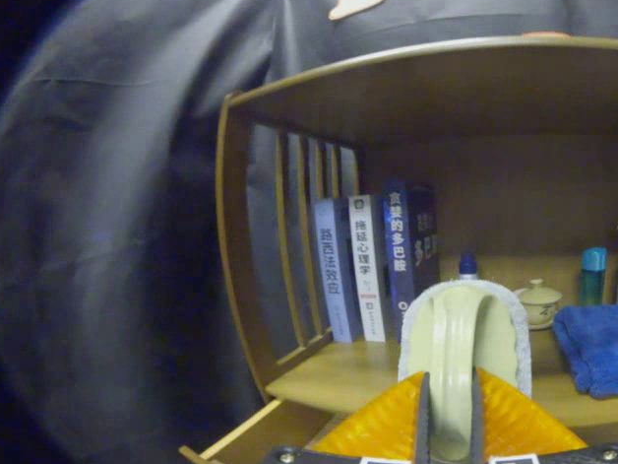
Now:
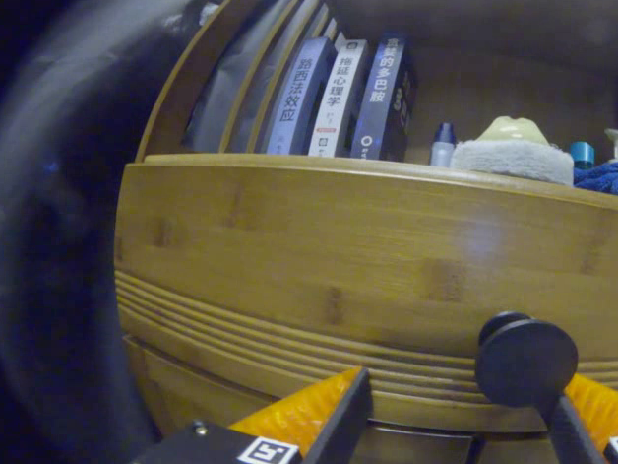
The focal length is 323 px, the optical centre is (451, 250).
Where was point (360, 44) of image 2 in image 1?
[366, 202]
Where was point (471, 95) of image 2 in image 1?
[491, 189]
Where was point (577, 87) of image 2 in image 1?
[594, 157]
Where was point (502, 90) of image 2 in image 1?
[518, 180]
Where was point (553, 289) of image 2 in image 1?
out of view
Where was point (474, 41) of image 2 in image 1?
[478, 132]
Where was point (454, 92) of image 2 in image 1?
[472, 191]
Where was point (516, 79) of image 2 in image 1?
[529, 163]
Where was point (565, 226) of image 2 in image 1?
hidden
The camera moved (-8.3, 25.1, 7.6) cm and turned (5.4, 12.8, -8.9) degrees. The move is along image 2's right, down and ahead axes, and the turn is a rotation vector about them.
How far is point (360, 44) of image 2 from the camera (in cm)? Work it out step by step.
Match in image 1: (366, 202)
Lens distortion: too large to triangulate
Depth by eye ≈ 33.6 cm
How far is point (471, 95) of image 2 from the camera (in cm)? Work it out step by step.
Match in image 1: (491, 189)
Lens distortion: too large to triangulate
Depth by eye ≈ 51.1 cm
